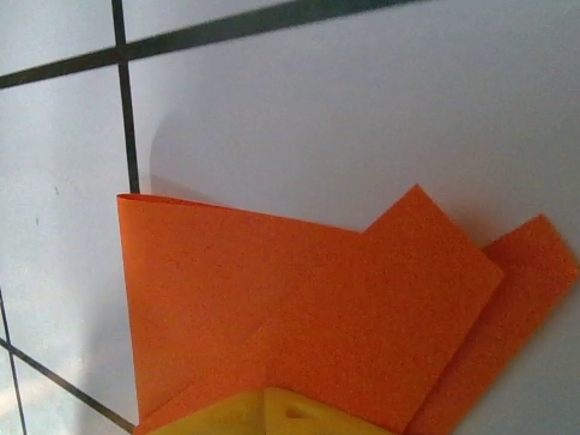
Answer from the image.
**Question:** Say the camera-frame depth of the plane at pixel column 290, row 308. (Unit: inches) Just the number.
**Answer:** 3.2

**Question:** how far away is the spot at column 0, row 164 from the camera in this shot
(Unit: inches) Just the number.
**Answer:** 6.1

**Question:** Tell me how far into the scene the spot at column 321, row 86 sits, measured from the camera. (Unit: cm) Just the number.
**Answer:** 7.4

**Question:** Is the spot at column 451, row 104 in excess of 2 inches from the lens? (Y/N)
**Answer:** Y

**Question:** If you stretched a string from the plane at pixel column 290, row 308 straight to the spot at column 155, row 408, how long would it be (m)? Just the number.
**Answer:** 0.055

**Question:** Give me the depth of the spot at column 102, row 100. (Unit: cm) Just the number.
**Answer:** 11.0

